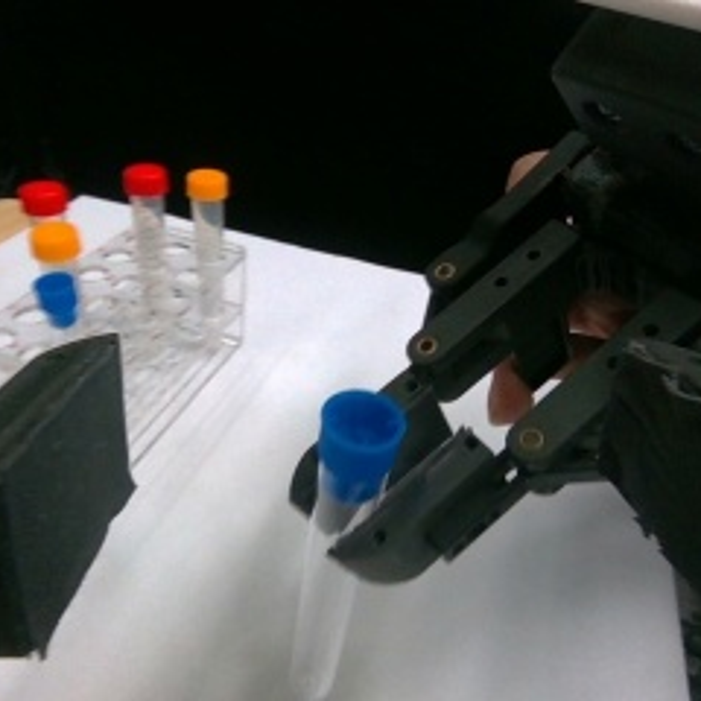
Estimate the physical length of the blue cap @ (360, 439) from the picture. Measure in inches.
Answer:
approximately 1.0 in
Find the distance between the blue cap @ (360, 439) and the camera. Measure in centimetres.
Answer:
approximately 13.9 cm
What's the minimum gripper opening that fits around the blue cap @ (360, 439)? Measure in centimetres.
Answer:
approximately 1.7 cm
